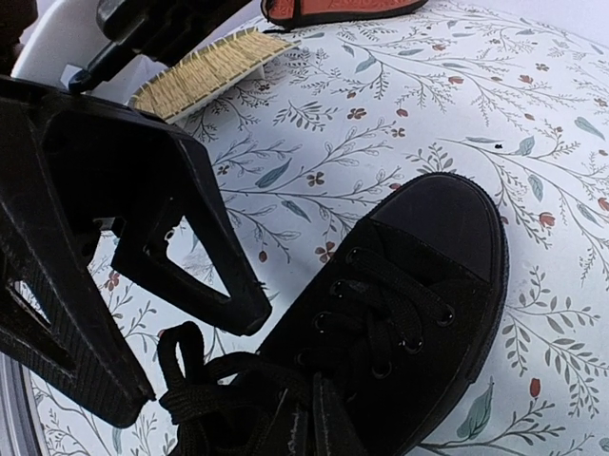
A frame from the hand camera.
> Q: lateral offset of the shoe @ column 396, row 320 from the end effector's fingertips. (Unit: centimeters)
3.3 to the right
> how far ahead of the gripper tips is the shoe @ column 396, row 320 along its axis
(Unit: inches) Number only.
1.1
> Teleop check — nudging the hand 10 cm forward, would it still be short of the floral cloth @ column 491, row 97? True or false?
True
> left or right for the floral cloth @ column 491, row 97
right
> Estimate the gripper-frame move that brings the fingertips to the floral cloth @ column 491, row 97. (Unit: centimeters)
16.2 to the right, 8.9 up, 19.9 forward
